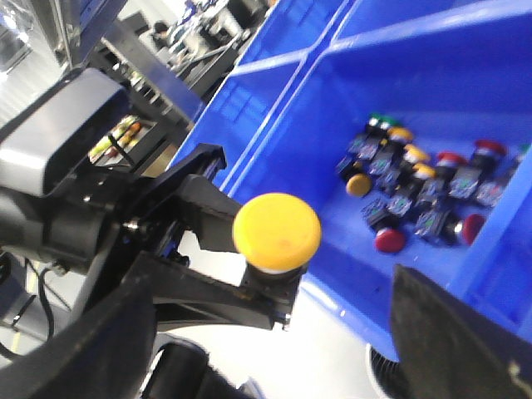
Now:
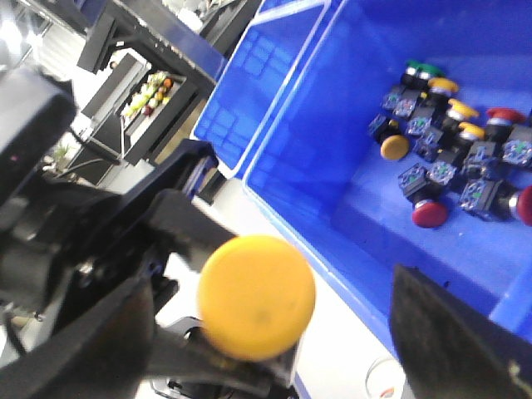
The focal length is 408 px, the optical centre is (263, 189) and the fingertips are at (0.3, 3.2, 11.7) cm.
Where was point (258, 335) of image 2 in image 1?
[282, 254]
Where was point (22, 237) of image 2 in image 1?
[76, 201]
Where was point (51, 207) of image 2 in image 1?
[101, 181]
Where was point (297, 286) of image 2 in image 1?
[308, 225]
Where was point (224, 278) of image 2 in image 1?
[255, 219]
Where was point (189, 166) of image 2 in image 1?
[204, 165]
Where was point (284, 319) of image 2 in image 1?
[300, 245]
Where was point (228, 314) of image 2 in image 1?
[259, 242]
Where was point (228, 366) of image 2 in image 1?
[247, 297]
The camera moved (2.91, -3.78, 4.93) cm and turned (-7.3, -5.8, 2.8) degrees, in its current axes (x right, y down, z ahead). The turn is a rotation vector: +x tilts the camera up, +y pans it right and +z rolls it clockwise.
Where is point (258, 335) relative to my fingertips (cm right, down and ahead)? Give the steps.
Same point in image 1: (282, 254)
Lens distortion: small
With the camera's turn undone = (282, 254) rotated by (7.3, 5.8, -2.8) degrees = (325, 200)
Disparity in y = 200 − 335 = -135 px
Pixels from centre = 200 − 189 = 11 px
Depth = (focal length × move down − pixels from centre × move ahead) / disparity = (408 × (-3.78) − 11 × 4.93) / (-135) = (-1542.24 − 54.23) / (-135) = -1596.47 / (-135) = 11.8 cm
Right of the camera = (x − centre x) × depth / focal length = (258 − 263) × 11.8 / 408 = -0.1 cm
Down from the camera = (y − centre y) × depth / focal length = (335 − 189) × 11.8 / 408 = 4.2 cm
From the fingertips = (right, down, depth) − fingertips = (-0.1, 4.2, 11.8) − (0.3, 3.2, 11.7) = (-0.4, 1.0, 0.1) cm
Between the fingers? yes
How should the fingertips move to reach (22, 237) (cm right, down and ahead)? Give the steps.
Same point in image 1: (76, 201)
Lens distortion: small
With the camera's turn undone = (76, 201) rotated by (7.3, 5.8, -2.8) degrees = (123, 157)
Disparity in x = 123 − 22 = 101 px
Pixels from centre = 123 − 263 = -140 px
Depth = (focal length × move right − pixels from centre × move ahead) / disparity = (408 × 2.91 − (-140) × 4.93) / 101 = (1187.28 − (-690.2)) / 101 = 1877.48 / 101 = 18.6 cm
Right of the camera ≈ -10.8 cm
Down from the camera ≈ 2.1 cm
From the fingertips = (right, down, depth) − fingertips = (-10.8, 2.1, 18.6) − (0.3, 3.2, 11.7) = (-11.1, -1.1, 6.9) cm
Between the fingers? no
